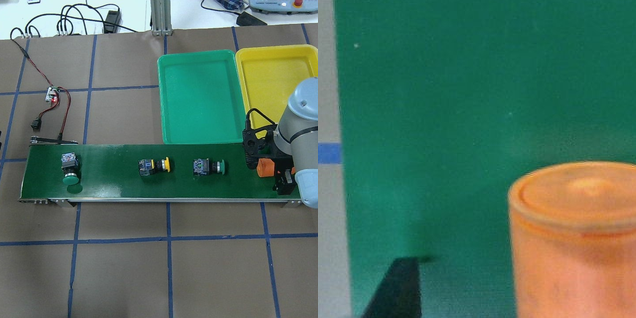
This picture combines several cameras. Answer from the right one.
Q: Relative to my fingertips, how far to the side is the orange cylinder at column 593, row 249?
A: 0.7 cm right, approximately.
Q: In the gripper's frame, where vertically is the orange cylinder at column 593, row 249 compared with the gripper's line of pointing?
A: It's 2.2 cm up.
